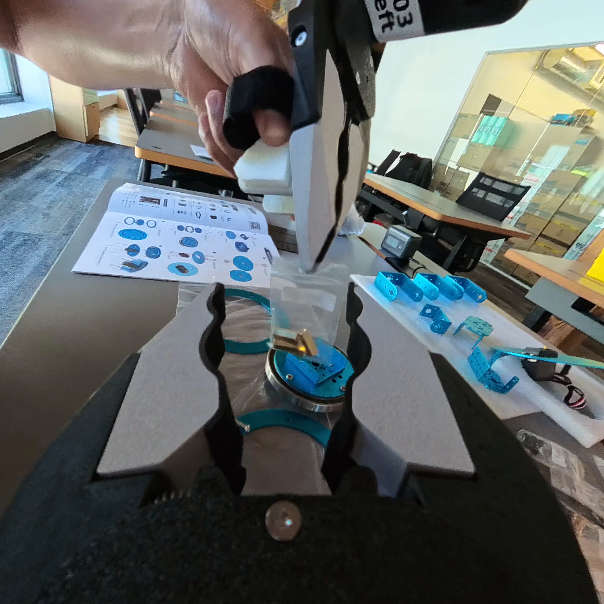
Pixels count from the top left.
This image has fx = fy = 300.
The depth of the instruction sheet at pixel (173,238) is 0.48 metres.
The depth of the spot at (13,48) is 0.25 metres.
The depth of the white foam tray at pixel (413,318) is 0.47 metres.
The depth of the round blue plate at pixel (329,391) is 0.26 metres.
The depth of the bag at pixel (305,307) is 0.15 metres.
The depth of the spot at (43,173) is 2.62 metres.
